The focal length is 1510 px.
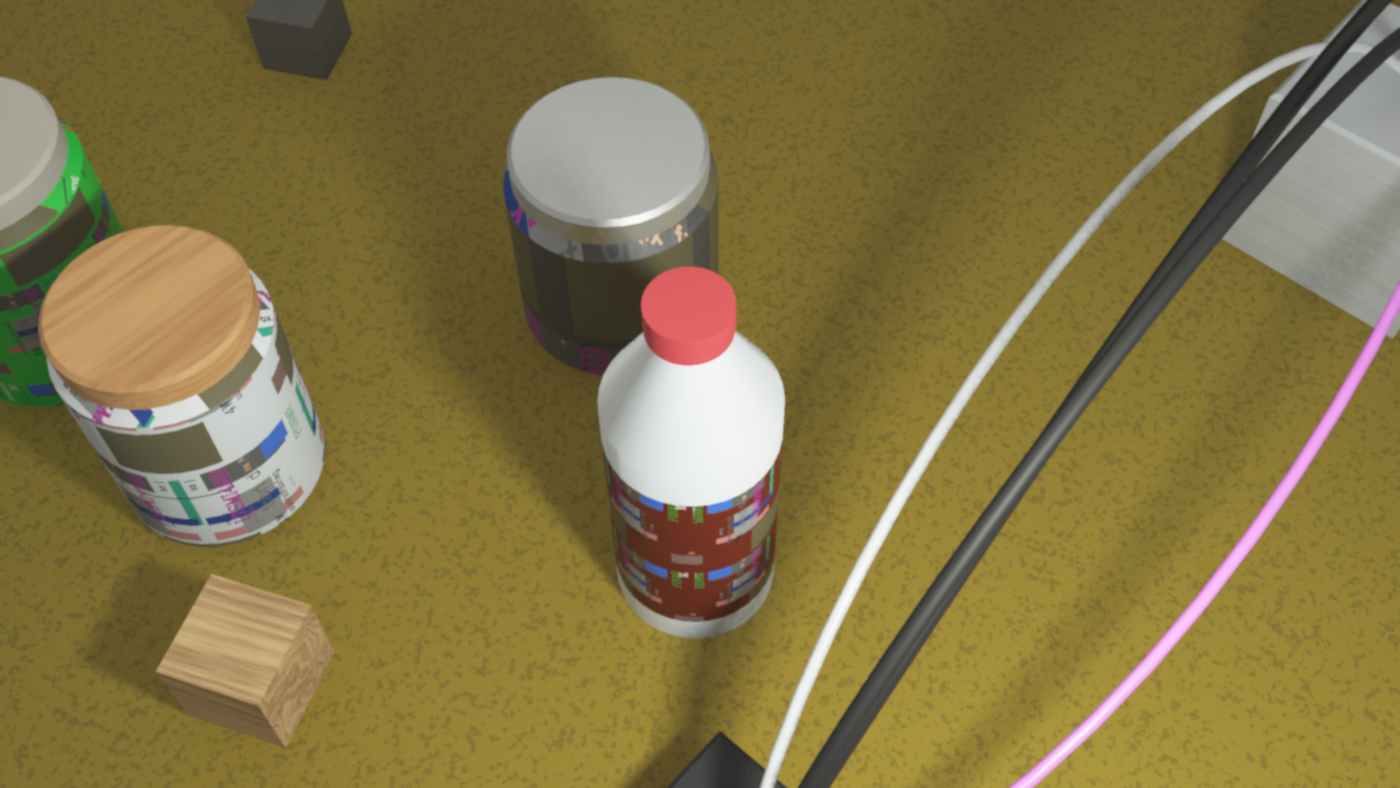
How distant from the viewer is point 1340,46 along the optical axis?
502 mm

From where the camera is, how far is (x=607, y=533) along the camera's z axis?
0.64 meters

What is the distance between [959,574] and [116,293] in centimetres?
32.8

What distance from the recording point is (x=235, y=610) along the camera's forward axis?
1.871ft

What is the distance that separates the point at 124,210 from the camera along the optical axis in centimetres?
73.8

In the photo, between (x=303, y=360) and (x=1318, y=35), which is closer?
(x=303, y=360)

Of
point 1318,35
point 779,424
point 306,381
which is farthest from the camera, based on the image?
point 1318,35

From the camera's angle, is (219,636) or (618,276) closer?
(219,636)

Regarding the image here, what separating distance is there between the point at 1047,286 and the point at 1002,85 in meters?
0.29

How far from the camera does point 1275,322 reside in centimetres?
69.3

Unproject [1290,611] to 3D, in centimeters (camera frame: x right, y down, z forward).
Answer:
(24.0, 8.8, 61.2)

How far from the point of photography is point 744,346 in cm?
50.5

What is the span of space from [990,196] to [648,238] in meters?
0.21

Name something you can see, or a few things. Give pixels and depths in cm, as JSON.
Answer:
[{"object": "jar", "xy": [183, 383], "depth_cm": 54.3}]

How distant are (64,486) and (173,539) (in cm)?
6.4

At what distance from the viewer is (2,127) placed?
59.6 cm

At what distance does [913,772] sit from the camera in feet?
1.89

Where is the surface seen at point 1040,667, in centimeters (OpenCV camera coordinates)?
(13.5, 10.9, 59.9)
